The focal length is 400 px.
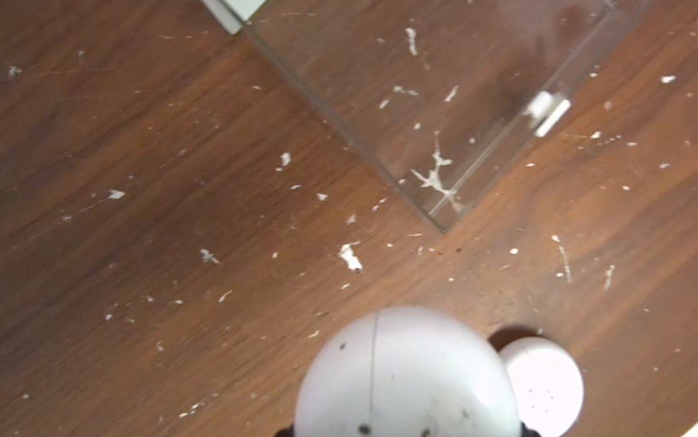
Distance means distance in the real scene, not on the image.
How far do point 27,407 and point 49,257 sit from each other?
0.222 ft

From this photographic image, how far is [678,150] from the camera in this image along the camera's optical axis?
0.203 metres

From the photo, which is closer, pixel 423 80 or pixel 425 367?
pixel 425 367

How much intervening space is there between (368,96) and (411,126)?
26 mm

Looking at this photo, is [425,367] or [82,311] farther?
[82,311]

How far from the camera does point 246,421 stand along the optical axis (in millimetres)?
217

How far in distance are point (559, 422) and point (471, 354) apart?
15.6 cm

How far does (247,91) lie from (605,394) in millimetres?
245

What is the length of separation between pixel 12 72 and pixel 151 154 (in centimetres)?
6.8

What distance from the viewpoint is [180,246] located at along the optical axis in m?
0.211

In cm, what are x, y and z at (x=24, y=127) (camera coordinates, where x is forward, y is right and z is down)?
(20.8, -14.7, -4.0)

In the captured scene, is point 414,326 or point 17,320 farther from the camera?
point 17,320

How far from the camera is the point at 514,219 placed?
207mm

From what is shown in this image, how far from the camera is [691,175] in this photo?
0.204 metres

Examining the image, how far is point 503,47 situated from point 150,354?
0.751 feet

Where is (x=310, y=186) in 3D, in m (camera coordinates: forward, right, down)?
(0.207, -0.018, -0.015)

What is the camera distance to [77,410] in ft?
0.715

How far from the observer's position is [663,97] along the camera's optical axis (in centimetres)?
20.1

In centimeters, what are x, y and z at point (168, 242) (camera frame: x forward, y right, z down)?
(21.1, -8.5, 1.0)

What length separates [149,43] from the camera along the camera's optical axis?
0.667ft

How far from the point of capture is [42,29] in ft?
0.670
